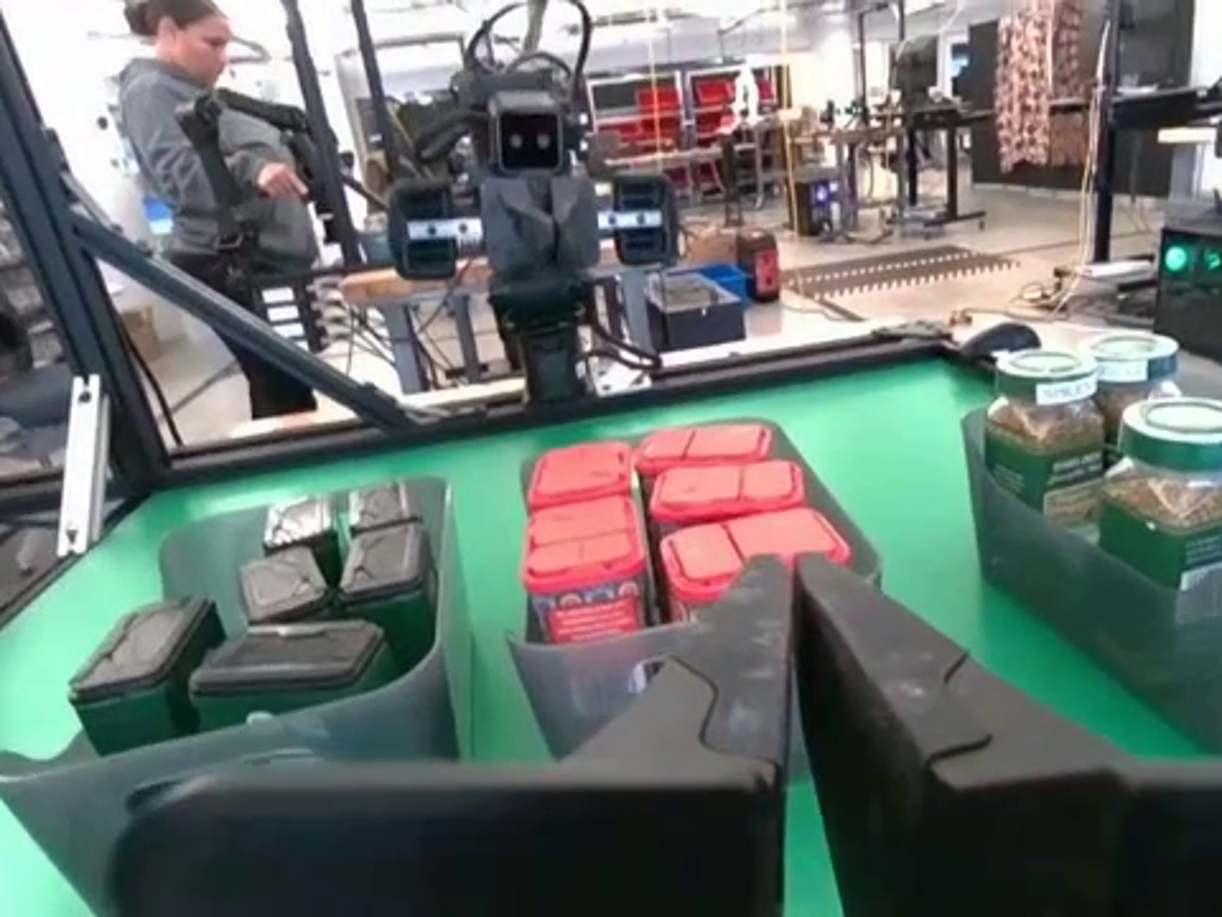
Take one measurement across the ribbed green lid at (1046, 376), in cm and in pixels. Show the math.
Actual span ≈ 4.6 cm
Edges: (996, 376), (1095, 376)
Span in the image = 1095 - 996 = 99 px
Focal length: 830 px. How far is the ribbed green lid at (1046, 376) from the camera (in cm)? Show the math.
Depth = focal length × actual span / span in the image = 830 × 4.6 / 99 = 38.6 cm
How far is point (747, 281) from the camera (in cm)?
415.6
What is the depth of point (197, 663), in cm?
31.3
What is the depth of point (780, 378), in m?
0.828
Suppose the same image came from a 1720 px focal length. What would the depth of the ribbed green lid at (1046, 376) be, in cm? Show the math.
Depth = focal length × actual span / span in the image = 1720 × 4.6 / 99 = 79.9 cm
